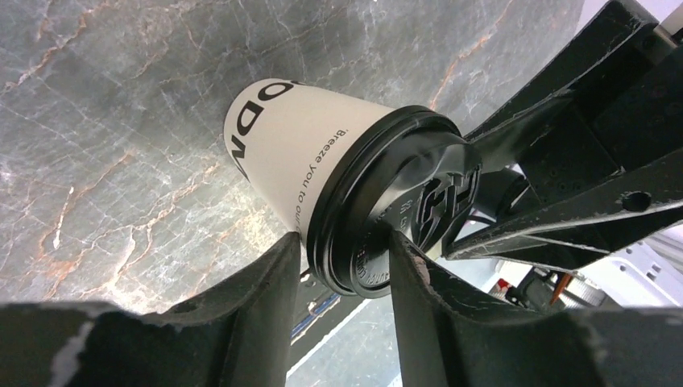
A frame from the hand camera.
side offset the black lid near column 402, row 181 = right 2.1 centimeters
measured depth of the black lid near column 402, row 181 = 12.3 centimeters
